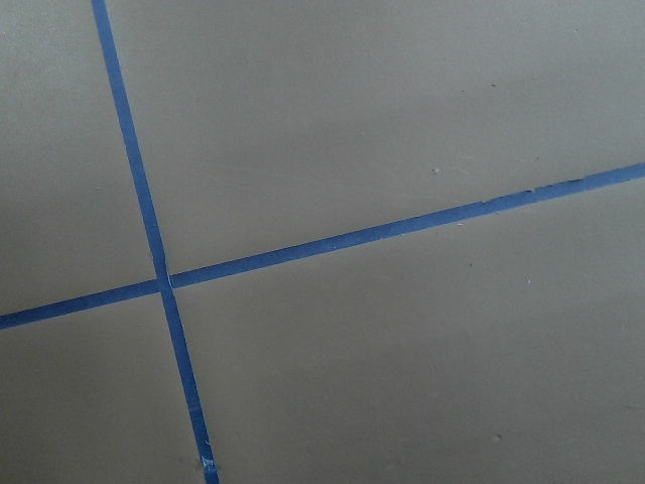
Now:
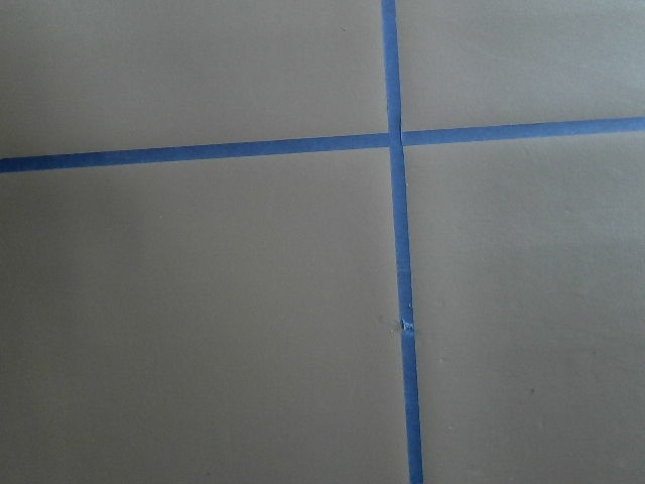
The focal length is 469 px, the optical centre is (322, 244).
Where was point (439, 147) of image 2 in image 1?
[208, 284]
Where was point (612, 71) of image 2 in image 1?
[363, 179]
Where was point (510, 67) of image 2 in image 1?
[262, 195]
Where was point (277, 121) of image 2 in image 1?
[52, 286]
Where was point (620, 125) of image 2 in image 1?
[381, 231]
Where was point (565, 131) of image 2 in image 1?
[328, 247]
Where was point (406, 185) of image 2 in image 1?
[182, 326]
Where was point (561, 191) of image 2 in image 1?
[334, 306]
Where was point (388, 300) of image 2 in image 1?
[185, 441]
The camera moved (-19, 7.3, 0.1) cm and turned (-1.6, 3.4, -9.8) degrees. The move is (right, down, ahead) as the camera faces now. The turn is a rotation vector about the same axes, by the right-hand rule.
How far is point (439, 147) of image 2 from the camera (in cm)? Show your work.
Same point in image 1: (208, 284)
Lens distortion: small
Corrected for the turn = (208, 284) rotated by (1.6, -3.4, 9.8) degrees = (174, 249)
Shift in x = 174 - 439 = -265 px
Pixels from centre = 174 - 322 = -148 px
Depth = (focal length · move right - pixels from centre · move ahead) / shift = (469 · (-19) - (-148) · 0.1) / (-265) = (-8911 - (-14.8)) / (-265) = -8896.2 / (-265) = 33.6 cm
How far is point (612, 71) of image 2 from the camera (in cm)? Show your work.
Same point in image 1: (363, 179)
Lens distortion: small
Corrected for the turn = (363, 179) rotated by (1.6, -3.4, 9.8) degrees = (347, 172)
Shift in x = 347 - 612 = -265 px
Pixels from centre = 347 - 322 = 25 px
Depth = (focal length · move right - pixels from centre · move ahead) / shift = (469 · (-19) - 25 · 0.1) / (-265) = (-8911 - 2.5) / (-265) = -8913.5 / (-265) = 33.6 cm
